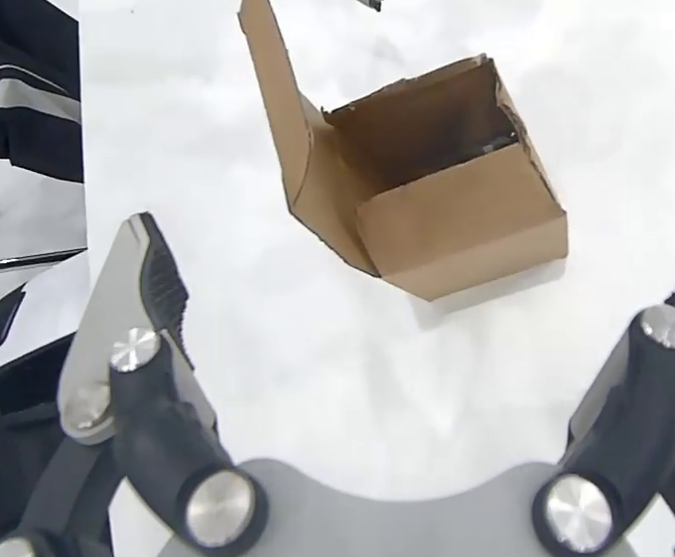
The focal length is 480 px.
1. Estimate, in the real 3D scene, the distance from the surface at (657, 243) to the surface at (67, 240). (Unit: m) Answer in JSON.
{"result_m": 1.459}
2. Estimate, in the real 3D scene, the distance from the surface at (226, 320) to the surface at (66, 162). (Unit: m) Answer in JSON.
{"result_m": 0.688}
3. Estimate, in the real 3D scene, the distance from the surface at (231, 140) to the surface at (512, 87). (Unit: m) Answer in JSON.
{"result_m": 0.210}
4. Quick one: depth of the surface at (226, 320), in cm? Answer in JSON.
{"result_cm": 33.5}
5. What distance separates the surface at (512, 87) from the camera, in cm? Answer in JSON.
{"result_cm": 27.2}
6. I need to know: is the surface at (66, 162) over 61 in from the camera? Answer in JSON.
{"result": false}
